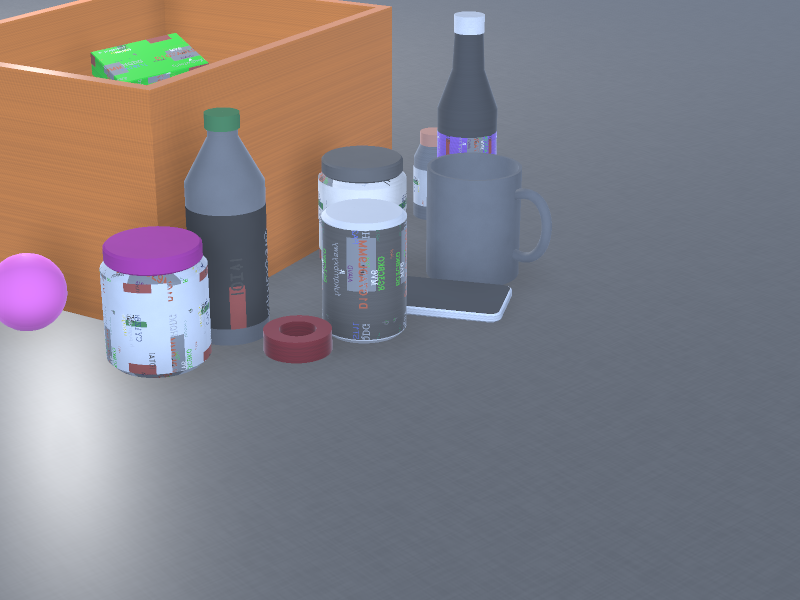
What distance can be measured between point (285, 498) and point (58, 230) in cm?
41.0

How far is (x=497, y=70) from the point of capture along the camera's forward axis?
219.8cm

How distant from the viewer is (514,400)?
3.870 ft

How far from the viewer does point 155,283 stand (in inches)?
46.38

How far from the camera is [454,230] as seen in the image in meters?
1.38

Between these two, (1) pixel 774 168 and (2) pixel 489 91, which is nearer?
(2) pixel 489 91

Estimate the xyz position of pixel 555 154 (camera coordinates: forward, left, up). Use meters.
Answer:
(1.803, -0.190, 0.177)

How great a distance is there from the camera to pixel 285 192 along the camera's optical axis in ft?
4.66

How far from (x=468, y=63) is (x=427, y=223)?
0.17 metres

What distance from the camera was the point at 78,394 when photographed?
1.19 meters

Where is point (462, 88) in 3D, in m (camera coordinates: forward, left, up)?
(1.449, -0.061, 0.207)

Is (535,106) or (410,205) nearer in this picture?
(410,205)

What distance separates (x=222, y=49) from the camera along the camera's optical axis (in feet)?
5.39

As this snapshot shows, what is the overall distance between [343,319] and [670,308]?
0.31 m

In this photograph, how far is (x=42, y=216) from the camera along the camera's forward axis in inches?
51.92

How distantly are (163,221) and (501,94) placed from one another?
2.970ft

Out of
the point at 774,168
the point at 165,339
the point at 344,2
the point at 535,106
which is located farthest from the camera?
the point at 535,106
